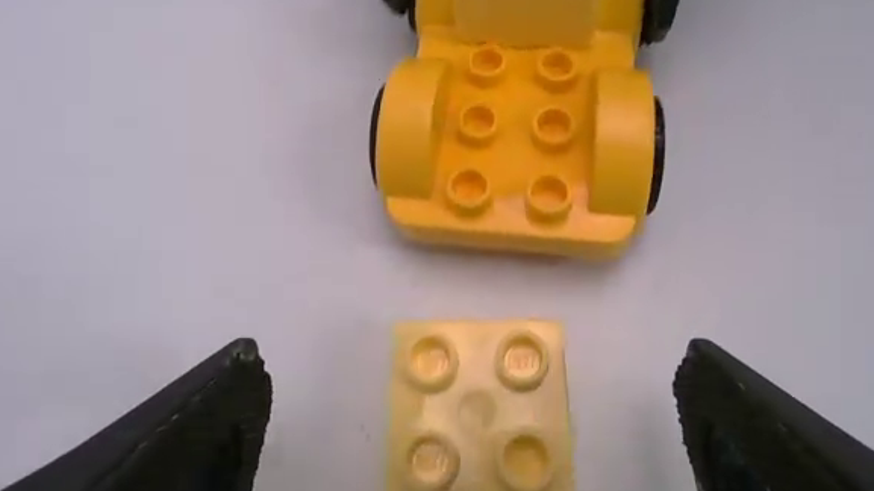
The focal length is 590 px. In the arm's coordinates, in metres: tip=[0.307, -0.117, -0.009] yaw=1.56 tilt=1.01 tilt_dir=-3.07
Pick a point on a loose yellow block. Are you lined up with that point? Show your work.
Loose yellow block: pixel (477, 412)
Going straight down, the gripper lands at: (477, 386)
Error right in the picture ~ 0.000 m
Error up in the picture ~ -0.004 m
Picture right, in the arm's axes = (cos(yaw), sin(yaw)) = (cos(1.56), sin(1.56)) = (0.011, 1.000)
Picture up, in the arm's axes = (-sin(yaw), cos(yaw)) = (-1.000, 0.011)
Move = error right * picture right + error up * picture up = 0.000 * (0.011, 1.000) + (-0.004) * (-1.000, 0.011) = (0.004, 0.000) m
Target = tip + move = (0.307, -0.117) + (0.004, 0.000) = (0.311, -0.117) m
Distance to move = sqrt(0.004**2 + 0.000**2) = 0.004 m
Lined up (within 0.02 m)? 0.004 < 0.02, so yes
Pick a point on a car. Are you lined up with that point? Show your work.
Car: pixel (514, 223)
Going straight down, the gripper lands at: (477, 386)
Error right in the picture ~ 0.009 m
Error up in the picture ~ 0.032 m
Picture right, in the arm's axes = (cos(yaw), sin(yaw)) = (cos(1.56), sin(1.56)) = (0.011, 1.000)
Picture up, in the arm's axes = (-sin(yaw), cos(yaw)) = (-1.000, 0.011)
Move = error right * picture right + error up * picture up = 0.009 * (0.011, 1.000) + 0.032 * (-1.000, 0.011) = (-0.032, 0.009) m
Target = tip + move = (0.307, -0.117) + (-0.032, 0.009) = (0.275, -0.108) m
Distance to move = sqrt((-0.032)**2 + 0.009**2) = 0.033 m
Lined up (within 0.02 m)? 0.033 >= 0.02, so no
